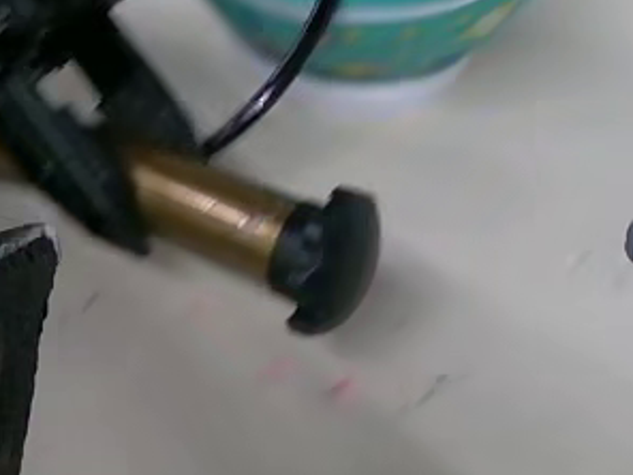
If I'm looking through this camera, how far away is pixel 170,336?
Close to 272 millimeters.
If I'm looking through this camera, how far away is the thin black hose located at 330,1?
Close to 297 millimeters.
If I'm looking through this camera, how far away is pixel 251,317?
Close to 280 millimeters.
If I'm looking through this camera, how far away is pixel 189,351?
Close to 269 millimeters.
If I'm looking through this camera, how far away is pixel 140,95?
Close to 285 millimeters.
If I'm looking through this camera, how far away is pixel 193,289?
Close to 287 millimeters.
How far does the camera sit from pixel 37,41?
Maybe 253 millimeters.
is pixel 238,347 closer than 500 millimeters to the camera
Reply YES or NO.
YES
